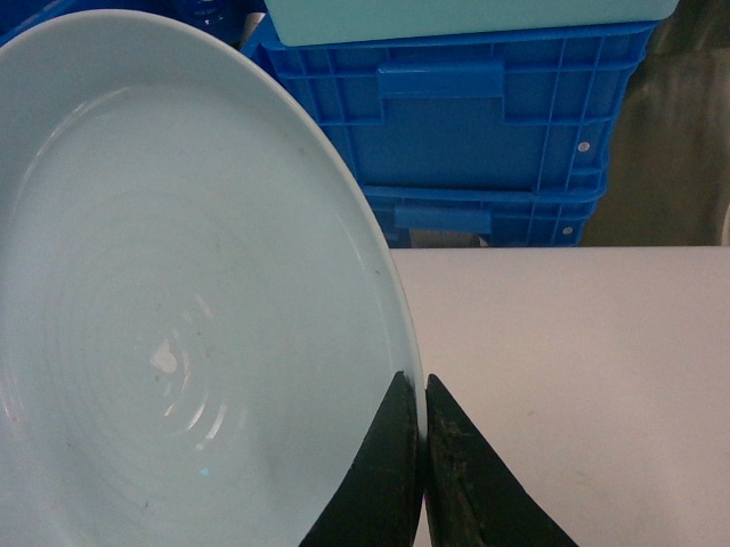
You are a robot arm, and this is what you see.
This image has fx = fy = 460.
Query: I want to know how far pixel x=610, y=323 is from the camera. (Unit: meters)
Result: 0.417 m
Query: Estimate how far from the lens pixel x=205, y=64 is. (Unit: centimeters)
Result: 10.0 cm
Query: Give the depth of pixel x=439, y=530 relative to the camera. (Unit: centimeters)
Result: 7.9 cm
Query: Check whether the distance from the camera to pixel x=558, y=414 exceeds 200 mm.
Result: yes
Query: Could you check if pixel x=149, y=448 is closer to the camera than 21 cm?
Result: yes
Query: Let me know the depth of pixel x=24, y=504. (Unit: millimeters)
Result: 147 mm
